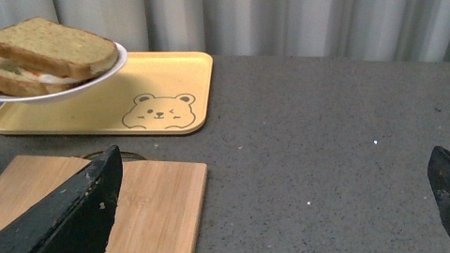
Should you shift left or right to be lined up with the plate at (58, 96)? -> Left.
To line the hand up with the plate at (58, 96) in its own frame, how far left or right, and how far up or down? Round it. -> Left by 21 centimeters / down by 16 centimeters.
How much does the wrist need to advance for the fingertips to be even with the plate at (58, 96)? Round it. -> 27 centimeters.
